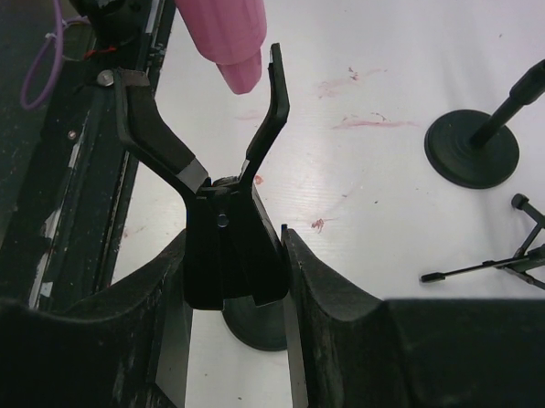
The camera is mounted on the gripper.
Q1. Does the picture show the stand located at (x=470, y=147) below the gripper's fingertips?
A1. No.

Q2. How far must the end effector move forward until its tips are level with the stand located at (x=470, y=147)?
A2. 9.5 inches more.

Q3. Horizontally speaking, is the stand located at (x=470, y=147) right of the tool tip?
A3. Yes.

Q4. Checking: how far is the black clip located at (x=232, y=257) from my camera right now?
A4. 4.9 inches from the camera.

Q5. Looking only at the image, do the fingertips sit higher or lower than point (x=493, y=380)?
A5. In the image, the fingertips appear higher than point (x=493, y=380).

